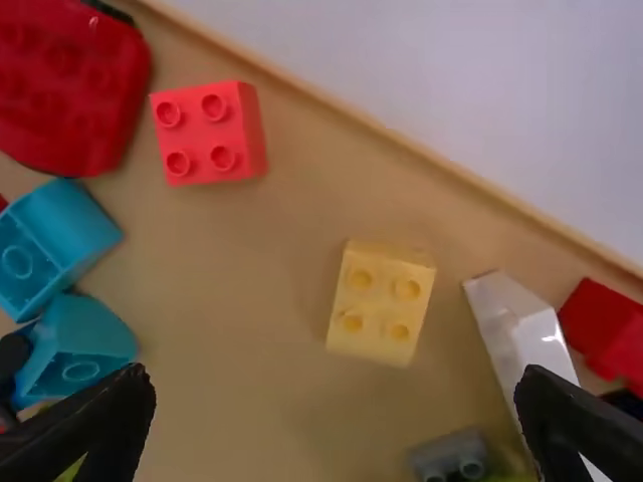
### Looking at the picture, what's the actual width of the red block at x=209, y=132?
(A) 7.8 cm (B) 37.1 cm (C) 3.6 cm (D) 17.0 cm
C

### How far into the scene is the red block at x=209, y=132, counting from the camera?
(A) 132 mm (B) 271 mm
A

